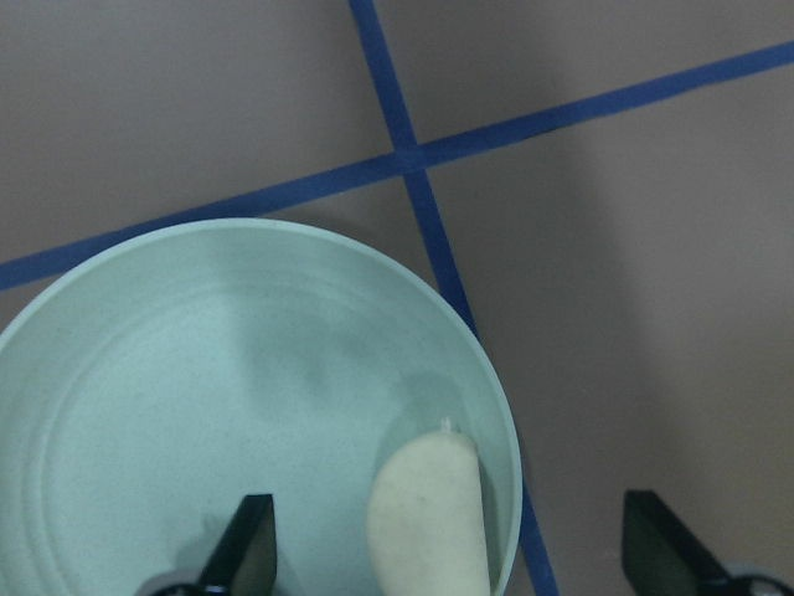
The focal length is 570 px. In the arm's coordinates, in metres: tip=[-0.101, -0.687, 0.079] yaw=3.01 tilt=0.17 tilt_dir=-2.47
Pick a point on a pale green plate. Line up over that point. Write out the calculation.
Pale green plate: at (211, 363)
Where the gripper would land: (423, 469)
Gap right in the image ≈ -0.077 m
Gap up in the image ≈ 0.035 m
Image right, in the arm's axes = (cos(yaw), sin(yaw)) = (cos(3.01), sin(3.01)) = (-0.991, 0.131)
Image up, in the arm's axes = (-sin(yaw), cos(yaw)) = (-0.131, -0.991)
Move = gap right × image right + gap up × image up = -0.077 × (-0.991, 0.131) + 0.035 × (-0.131, -0.991) = (0.072, -0.045) m
Target = tip + move = (-0.101, -0.687) + (0.072, -0.045) = (-0.029, -0.732) m
Length of the move = √(0.072² + (-0.045)²) = 0.085 m
Already lined up (within 0.02 m)? 0.085 ≥ 0.02, so no
